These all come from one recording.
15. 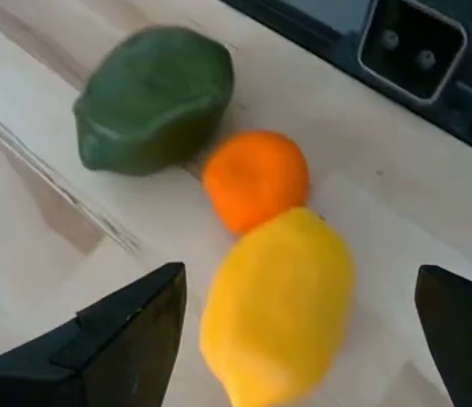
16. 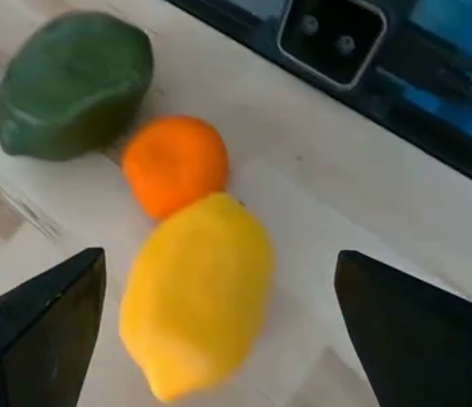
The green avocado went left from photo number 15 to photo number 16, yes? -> yes
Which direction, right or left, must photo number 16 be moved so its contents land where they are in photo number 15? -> right
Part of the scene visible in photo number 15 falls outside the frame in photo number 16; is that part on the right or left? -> left
